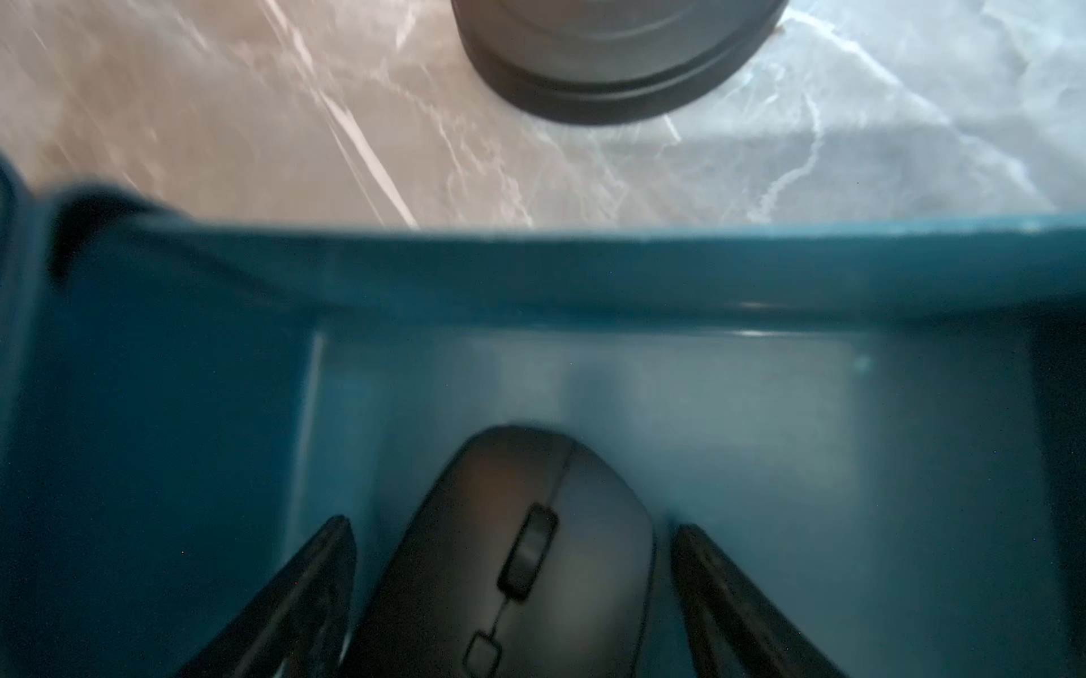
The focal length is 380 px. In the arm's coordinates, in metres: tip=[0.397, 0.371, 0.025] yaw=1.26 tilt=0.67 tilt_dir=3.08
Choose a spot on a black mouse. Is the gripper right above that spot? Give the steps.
Black mouse: pixel (518, 563)
Where the gripper would land: (533, 548)
Error right in the picture ≈ -0.001 m
Error up in the picture ≈ 0.002 m
Picture right, in the arm's axes = (cos(yaw), sin(yaw)) = (cos(1.26), sin(1.26)) = (0.306, 0.952)
Picture up, in the arm's axes = (-sin(yaw), cos(yaw)) = (-0.952, 0.306)
Move = error right × picture right + error up × picture up = -0.001 × (0.306, 0.952) + 0.002 × (-0.952, 0.306) = (-0.002, 0.000) m
Goal = tip + move = (0.397, 0.371) + (-0.002, 0.000) = (0.395, 0.371) m
Distance to move = √((-0.002)² + 0.000²) = 0.002 m
Lined up (within 0.02 m)? 0.002 < 0.02, so yes
